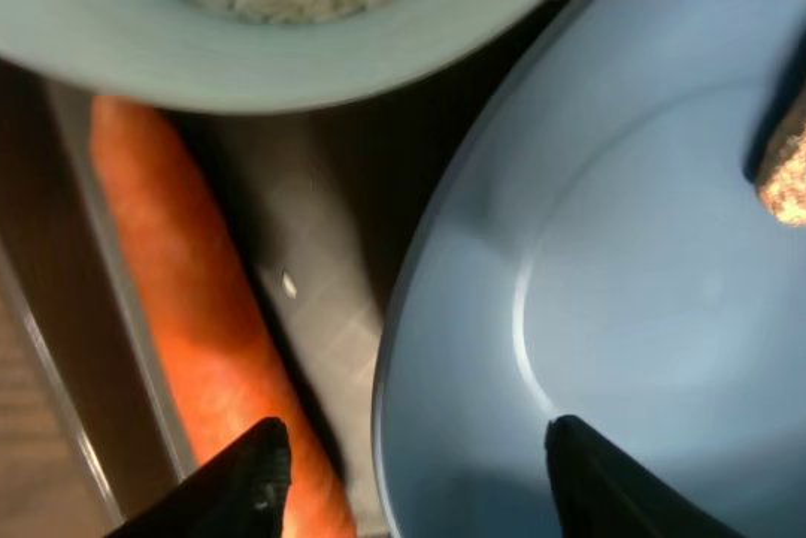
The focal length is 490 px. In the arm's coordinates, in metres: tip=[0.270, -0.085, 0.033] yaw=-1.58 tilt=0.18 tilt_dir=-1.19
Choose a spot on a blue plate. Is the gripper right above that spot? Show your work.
Blue plate: at (614, 299)
Going straight down, the gripper lands at: (414, 440)
Gap right in the image: about 0.064 m
Gap up in the image: about 0.009 m
Image right, in the arm's axes = (cos(yaw), sin(yaw)) = (cos(-1.58), sin(-1.58)) = (-0.009, -1.000)
Image up, in the arm's axes = (-sin(yaw), cos(yaw)) = (1.000, -0.009)
Move = gap right * image right + gap up * image up = 0.064 * (-0.009, -1.000) + 0.009 * (1.000, -0.009) = (0.008, -0.064) m
Target = tip + move = (0.270, -0.085) + (0.008, -0.064) = (0.278, -0.149) m
Length of the move = sqrt(0.008^2 + (-0.064)^2) = 0.064 m
Lined up (within 0.02 m)? 0.064 >= 0.02, so no
